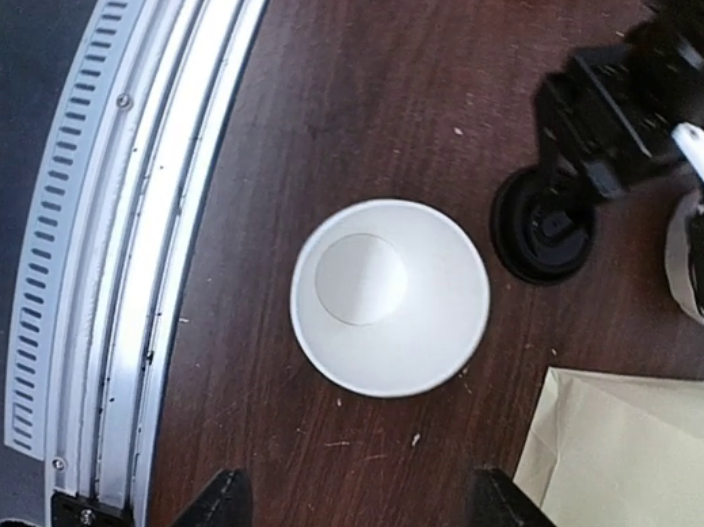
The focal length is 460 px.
What's the depth of the cup @ <388, 297> in this frame (cm)? Roughly is fine. -> Somewhere near 30 cm.
Tell me the distance from the camera to the spot at pixel <494, 118>. Answer in cm. Roughly is fine. -> Depth: 31 cm.
what depth is the spot at pixel <270, 57> at
Answer in cm. Roughly is fine. -> About 29 cm.
